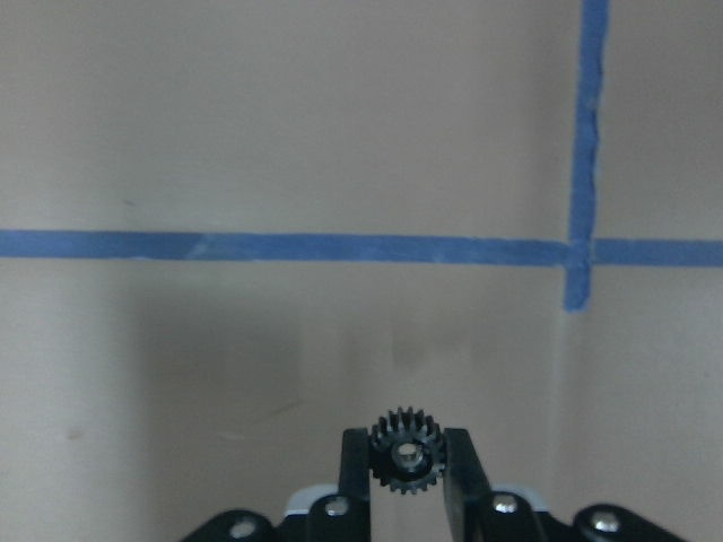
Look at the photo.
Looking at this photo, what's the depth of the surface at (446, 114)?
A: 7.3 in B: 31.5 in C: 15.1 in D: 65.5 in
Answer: A
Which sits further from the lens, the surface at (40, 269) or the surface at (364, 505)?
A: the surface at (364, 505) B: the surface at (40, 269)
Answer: B
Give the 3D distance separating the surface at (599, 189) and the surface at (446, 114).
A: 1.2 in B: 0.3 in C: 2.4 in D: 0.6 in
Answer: C
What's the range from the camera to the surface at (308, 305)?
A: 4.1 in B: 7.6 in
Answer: B
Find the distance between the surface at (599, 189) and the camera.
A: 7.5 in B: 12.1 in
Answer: A
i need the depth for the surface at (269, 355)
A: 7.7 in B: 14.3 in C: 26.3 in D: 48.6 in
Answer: A
